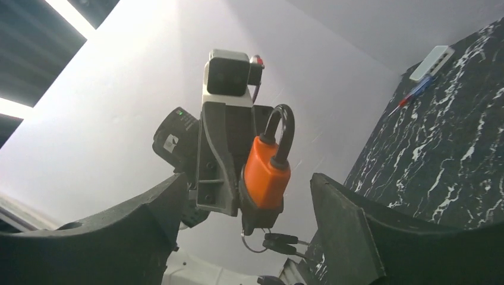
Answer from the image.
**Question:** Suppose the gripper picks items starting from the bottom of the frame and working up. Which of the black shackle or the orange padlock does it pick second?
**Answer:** The black shackle.

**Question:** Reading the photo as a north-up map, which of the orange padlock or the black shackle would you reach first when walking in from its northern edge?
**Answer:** The black shackle.

